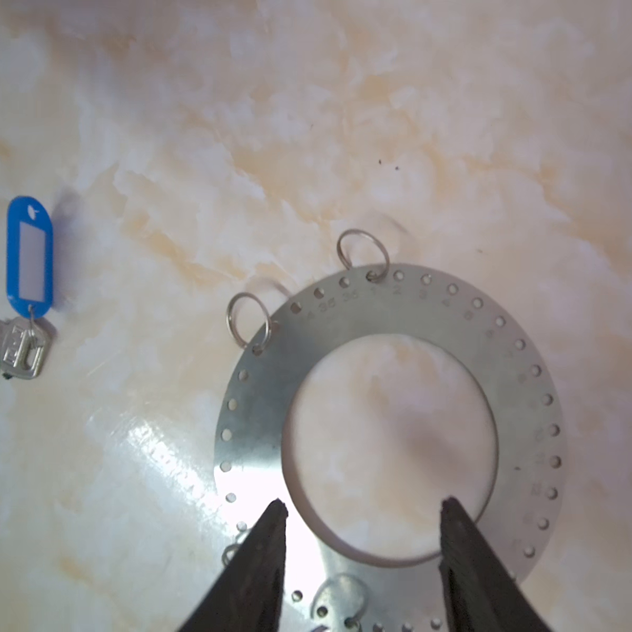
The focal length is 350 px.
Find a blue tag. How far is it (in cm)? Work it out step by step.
Location: (29, 225)
Edge pixels: (30, 197), (30, 317)
Apparent size = 317 - 197 = 120 px
True size ≈ 4.8 cm
Distance from the camera = focal length × true size / apparent size = 350 × 4.8 / 120 = 14.0 cm
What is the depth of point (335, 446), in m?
0.148
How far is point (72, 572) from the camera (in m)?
0.152
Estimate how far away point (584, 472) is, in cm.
14.1
